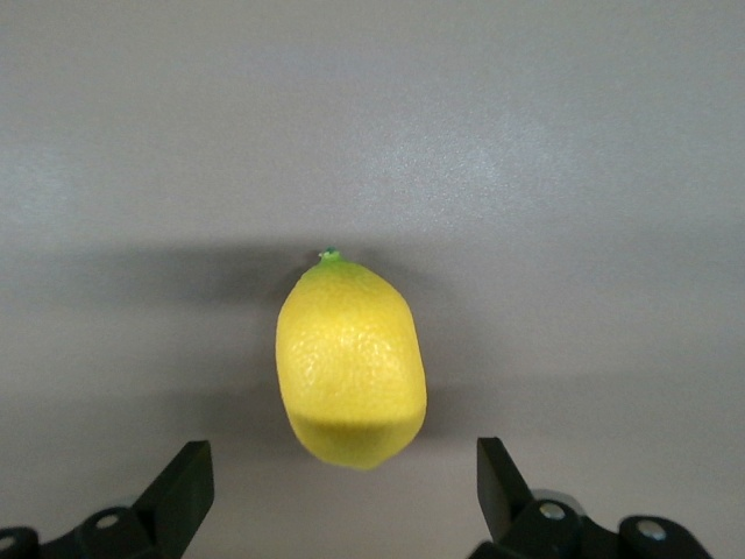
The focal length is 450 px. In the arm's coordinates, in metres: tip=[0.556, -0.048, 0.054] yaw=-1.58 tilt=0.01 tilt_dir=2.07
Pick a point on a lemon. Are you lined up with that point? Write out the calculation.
Lemon: pixel (353, 389)
Spot straight below the gripper: (345, 445)
Gap right in the image ≈ 0.003 m
Gap up in the image ≈ 0.022 m
Image right, in the arm's axes = (cos(yaw), sin(yaw)) = (cos(-1.58), sin(-1.58)) = (-0.009, -1.000)
Image up, in the arm's axes = (-sin(yaw), cos(yaw)) = (1.000, -0.009)
Move = gap right × image right + gap up × image up = 0.003 × (-0.009, -1.000) + 0.022 × (1.000, -0.009) = (0.022, -0.003) m
Target = tip + move = (0.556, -0.048) + (0.022, -0.003) = (0.578, -0.051) m
Distance to move = √(0.022² + (-0.003)²) = 0.022 m
Lined up (within 0.02 m)? 0.022 ≥ 0.02, so no
